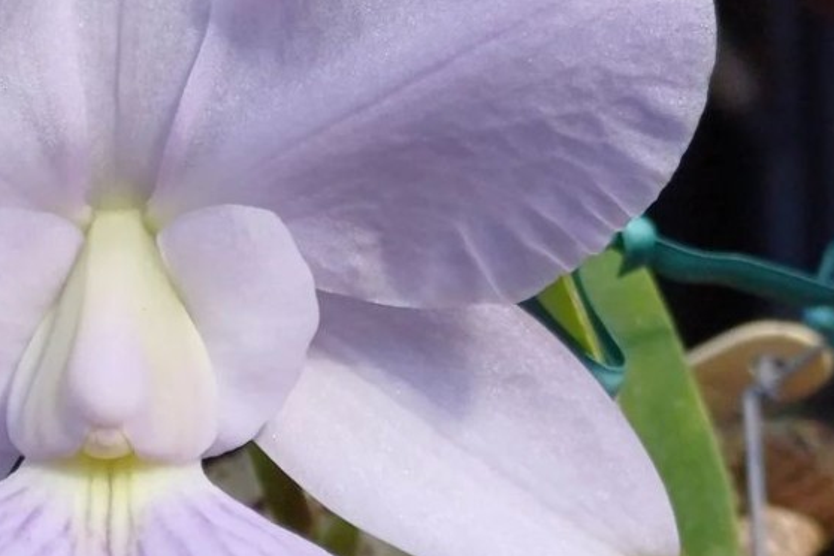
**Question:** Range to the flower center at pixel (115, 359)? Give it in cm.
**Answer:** about 17.2 centimetres

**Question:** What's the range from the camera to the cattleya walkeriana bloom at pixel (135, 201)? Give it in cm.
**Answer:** about 18.6 centimetres

